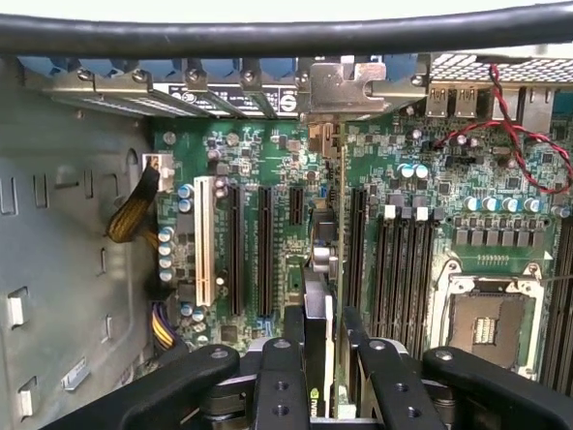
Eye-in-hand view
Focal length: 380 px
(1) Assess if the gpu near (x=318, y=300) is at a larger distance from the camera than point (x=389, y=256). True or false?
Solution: False.
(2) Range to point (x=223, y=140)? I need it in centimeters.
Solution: Depth: 25.3 cm.
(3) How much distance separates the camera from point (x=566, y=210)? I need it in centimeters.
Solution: Depth: 24.3 cm.
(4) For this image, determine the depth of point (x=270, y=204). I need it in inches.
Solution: That's 9.8 in.
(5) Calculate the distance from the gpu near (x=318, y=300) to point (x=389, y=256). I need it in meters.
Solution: Roughly 0.127 m.
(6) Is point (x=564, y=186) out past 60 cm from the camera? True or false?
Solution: False.
